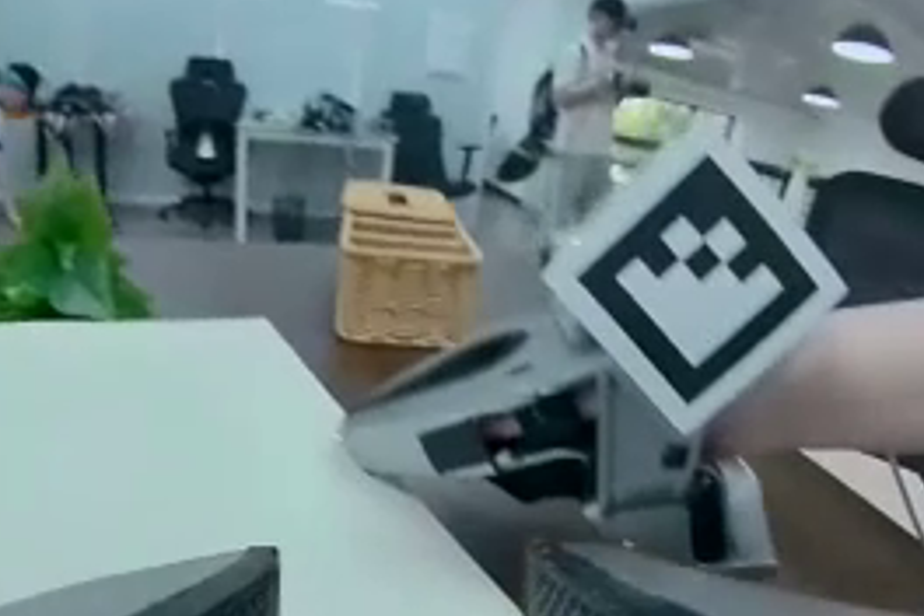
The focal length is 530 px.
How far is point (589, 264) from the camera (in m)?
0.152
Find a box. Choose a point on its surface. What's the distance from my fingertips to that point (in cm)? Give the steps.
Where the fingertips would meet: at (429, 533), depth ≈ 11.0 cm
Box: at (407, 253), depth ≈ 46.6 cm
Forward = object depth - fingertip depth = 46.6 - 11.0 = 35.6 cm
Right of the fingertips ≈ 0.5 cm
Down from the fingertips ≈ -8.6 cm
Distance = sqrt(forward^2 + right^2 + down^2) = sqrt(35.6^2 + 0.5^2 + (-8.6)^2) = 36.6 cm
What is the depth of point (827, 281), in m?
0.131
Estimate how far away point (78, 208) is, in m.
0.393
